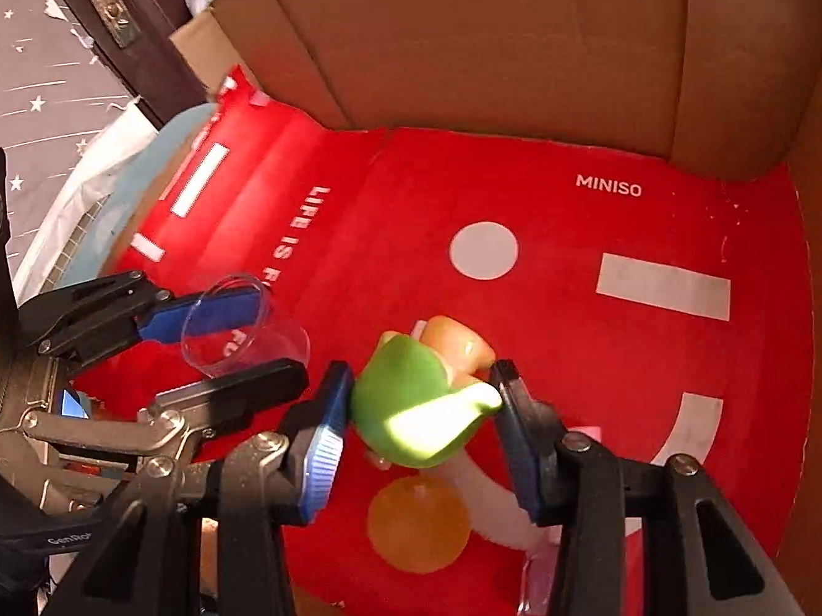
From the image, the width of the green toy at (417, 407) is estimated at 0.04 metres.
